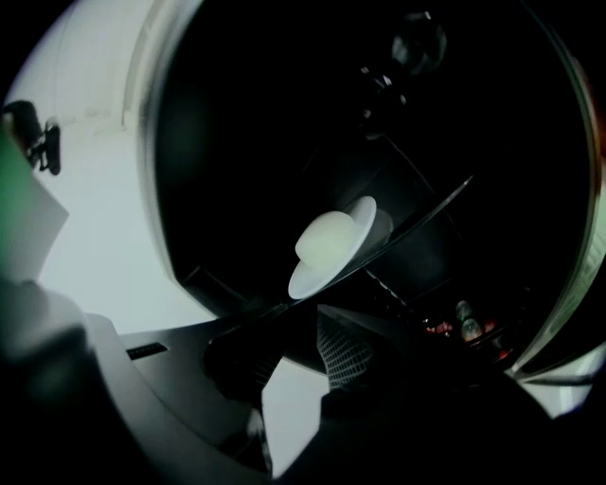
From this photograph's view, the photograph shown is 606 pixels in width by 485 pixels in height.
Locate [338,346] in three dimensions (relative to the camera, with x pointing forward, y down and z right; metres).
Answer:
(0.073, 0.066, 0.021)

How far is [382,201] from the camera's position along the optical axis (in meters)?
0.284

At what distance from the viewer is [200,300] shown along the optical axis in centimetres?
15.4

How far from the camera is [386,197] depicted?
27.9 centimetres

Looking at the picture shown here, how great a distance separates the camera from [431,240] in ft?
0.987

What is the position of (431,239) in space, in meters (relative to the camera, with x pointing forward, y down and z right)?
(0.299, 0.003, 0.334)

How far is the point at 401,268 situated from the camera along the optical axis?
37.4cm

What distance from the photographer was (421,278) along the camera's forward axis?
367 millimetres

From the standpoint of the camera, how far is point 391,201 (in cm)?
27.9

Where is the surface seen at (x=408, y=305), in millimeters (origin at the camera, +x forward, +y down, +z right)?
(430, 250, 389)

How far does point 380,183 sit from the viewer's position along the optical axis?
0.268m

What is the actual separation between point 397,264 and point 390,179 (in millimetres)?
248

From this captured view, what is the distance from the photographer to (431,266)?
0.338 m
